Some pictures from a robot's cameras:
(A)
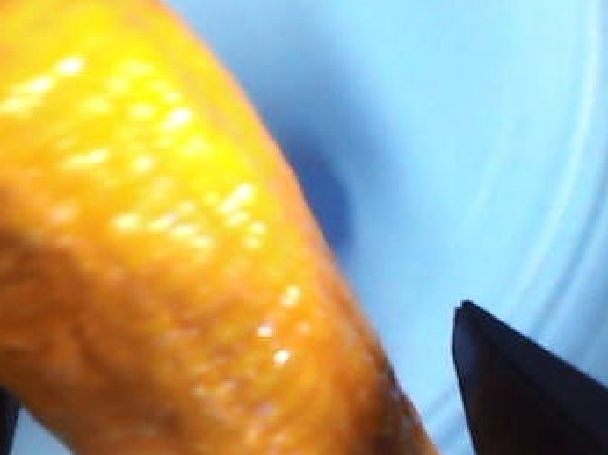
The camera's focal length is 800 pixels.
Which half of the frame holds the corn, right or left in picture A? left
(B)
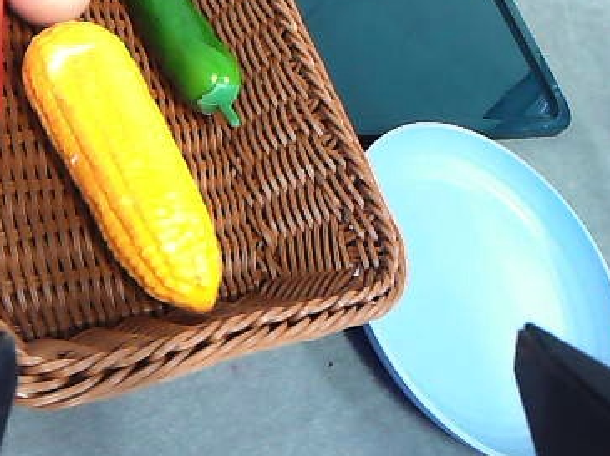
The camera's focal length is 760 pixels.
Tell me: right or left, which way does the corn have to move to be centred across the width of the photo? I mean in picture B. right
